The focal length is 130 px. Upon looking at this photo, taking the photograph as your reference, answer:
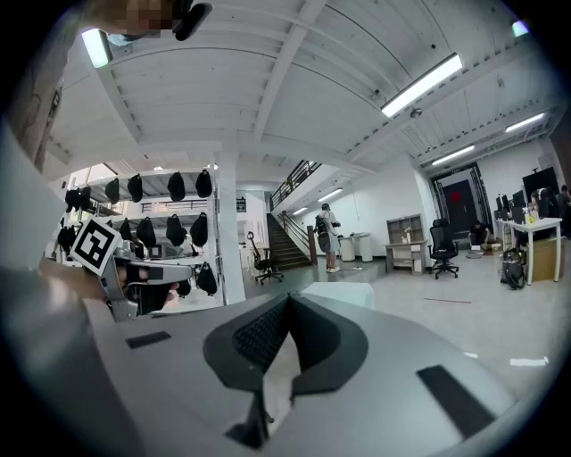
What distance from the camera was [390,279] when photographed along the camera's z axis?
7.902 feet

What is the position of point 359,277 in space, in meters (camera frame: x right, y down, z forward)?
(1.421, 1.040, 2.485)

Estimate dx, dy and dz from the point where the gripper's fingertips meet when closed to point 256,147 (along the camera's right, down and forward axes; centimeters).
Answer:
(-54.7, -133.9, 188.3)

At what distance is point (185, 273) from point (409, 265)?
12.862ft

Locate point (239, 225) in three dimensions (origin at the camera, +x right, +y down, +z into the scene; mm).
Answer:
(-2639, -48, 6748)

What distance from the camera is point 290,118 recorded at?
173.3 cm

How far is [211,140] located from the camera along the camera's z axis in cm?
162.0

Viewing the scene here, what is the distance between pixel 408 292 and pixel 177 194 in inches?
131.44

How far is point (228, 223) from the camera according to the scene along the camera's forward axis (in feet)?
5.24

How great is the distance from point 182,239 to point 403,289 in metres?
3.16

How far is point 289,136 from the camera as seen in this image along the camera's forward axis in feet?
6.96

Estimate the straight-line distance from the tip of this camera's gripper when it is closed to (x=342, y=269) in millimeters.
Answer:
3407

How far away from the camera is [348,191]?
14.302 ft

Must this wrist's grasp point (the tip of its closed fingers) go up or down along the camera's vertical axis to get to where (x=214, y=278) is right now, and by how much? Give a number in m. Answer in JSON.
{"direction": "down", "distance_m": 0.391}

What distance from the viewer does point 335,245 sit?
10.672ft

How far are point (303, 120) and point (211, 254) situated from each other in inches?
88.12

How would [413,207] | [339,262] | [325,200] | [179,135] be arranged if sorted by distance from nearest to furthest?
[179,135] → [413,207] → [339,262] → [325,200]

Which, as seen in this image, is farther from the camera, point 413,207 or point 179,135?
point 413,207

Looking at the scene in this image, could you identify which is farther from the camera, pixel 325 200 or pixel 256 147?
pixel 325 200

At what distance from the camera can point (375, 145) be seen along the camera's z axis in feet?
6.96

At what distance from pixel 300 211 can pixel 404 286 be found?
4.71 meters

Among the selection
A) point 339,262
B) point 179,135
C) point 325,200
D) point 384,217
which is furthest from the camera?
point 325,200

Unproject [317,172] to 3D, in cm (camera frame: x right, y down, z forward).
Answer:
(79.0, -158.2, 378.4)

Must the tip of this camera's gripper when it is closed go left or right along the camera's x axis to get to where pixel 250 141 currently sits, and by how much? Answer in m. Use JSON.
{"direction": "left", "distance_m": 0.636}

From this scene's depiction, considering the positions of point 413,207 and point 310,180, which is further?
point 310,180

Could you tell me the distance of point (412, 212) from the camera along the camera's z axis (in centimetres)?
254.3

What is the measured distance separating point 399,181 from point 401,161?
0.54 meters
